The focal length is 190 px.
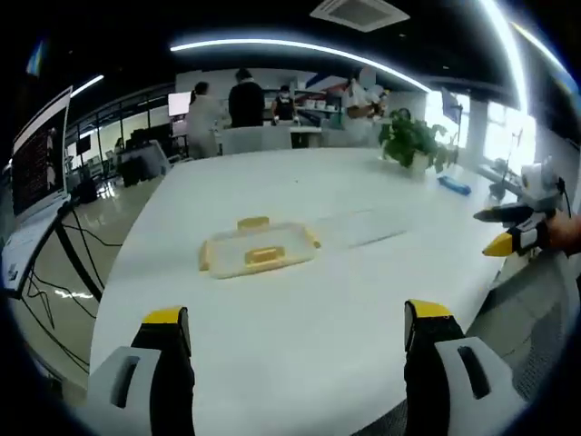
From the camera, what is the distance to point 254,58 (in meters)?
3.43

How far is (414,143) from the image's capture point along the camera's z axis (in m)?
0.66

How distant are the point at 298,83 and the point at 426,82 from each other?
3.74m

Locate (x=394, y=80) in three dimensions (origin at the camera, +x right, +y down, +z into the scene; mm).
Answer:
(2829, -3960, 3961)

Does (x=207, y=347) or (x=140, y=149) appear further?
(x=140, y=149)

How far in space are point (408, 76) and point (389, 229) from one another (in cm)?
572.5

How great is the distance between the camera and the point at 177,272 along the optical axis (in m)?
0.26

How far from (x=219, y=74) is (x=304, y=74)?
2.37m

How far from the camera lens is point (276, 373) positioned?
14.7 centimetres

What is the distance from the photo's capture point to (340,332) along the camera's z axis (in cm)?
19.2

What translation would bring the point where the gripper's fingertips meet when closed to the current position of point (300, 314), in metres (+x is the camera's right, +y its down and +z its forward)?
(0.007, 0.069, 0.092)

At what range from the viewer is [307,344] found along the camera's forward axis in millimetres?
180

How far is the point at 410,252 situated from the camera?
31.6 centimetres

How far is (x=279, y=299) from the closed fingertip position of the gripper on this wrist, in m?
0.13

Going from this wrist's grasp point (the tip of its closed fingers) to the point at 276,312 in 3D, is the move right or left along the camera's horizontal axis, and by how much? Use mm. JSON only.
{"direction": "left", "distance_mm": 22}

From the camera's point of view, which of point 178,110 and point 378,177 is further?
point 178,110

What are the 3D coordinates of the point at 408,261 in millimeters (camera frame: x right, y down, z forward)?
(200, 77, 295)

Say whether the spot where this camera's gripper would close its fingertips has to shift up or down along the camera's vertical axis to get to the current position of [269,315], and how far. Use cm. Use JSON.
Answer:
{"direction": "down", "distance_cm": 7.0}

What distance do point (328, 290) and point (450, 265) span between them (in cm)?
25.2

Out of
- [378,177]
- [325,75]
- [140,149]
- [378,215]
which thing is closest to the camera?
[378,215]

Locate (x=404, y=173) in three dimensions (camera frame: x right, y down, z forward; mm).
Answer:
(516, -209, 801)

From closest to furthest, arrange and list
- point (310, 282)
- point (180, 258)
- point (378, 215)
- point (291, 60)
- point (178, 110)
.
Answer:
point (310, 282)
point (180, 258)
point (378, 215)
point (178, 110)
point (291, 60)

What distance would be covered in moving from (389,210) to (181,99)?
2.98 meters

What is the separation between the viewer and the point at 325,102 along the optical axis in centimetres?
484.4

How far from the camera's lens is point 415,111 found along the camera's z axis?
434.7 cm

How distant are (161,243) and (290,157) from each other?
775 mm

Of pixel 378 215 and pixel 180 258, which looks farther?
pixel 378 215
